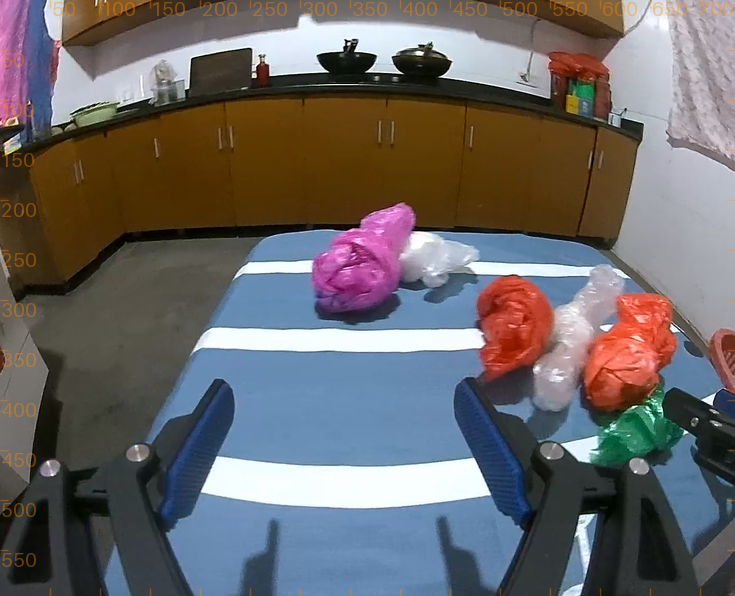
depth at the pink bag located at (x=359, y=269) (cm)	29.6
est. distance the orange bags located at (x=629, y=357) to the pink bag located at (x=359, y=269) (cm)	23.5
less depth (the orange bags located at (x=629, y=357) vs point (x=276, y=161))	orange bags located at (x=629, y=357)
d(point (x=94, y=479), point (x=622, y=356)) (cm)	28.8
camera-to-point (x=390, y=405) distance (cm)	22.7
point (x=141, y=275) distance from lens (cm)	138.1
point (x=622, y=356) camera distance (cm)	19.2
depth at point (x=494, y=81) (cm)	171.7
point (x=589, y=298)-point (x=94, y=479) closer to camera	point (x=94, y=479)
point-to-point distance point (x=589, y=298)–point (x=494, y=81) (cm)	210.0
